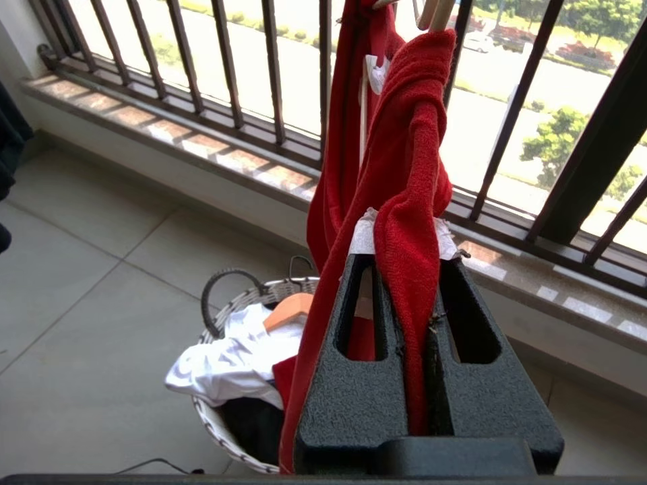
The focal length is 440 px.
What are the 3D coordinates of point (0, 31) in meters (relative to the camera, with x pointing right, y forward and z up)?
(-0.870, 1.254, 0.570)

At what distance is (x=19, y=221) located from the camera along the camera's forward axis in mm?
1416

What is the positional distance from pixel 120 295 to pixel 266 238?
0.413 metres

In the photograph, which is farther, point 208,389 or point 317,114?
point 317,114

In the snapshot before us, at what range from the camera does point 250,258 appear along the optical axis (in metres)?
1.268

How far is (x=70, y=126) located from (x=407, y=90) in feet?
5.041

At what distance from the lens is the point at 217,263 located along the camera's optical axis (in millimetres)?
1267

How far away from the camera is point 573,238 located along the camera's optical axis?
86.1 cm

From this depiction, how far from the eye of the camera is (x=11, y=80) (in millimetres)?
1384

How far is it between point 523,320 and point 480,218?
0.248 meters

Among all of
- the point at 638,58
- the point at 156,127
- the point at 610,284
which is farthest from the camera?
the point at 156,127

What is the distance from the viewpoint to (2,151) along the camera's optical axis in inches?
29.12

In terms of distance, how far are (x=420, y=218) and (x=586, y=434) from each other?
110.3 centimetres

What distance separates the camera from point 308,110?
1.032 m

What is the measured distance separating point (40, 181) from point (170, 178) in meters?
0.547

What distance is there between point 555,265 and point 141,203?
1.215 m

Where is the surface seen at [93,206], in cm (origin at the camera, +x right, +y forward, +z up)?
(-72.6, 144.5, 11.5)

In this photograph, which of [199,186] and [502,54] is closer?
[502,54]

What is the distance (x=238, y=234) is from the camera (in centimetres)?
132.9

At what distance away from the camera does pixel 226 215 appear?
130.3 centimetres

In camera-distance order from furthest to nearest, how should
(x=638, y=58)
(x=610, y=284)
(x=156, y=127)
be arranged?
(x=156, y=127), (x=610, y=284), (x=638, y=58)

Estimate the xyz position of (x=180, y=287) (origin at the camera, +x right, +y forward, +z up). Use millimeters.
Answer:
(-385, 1217, -122)
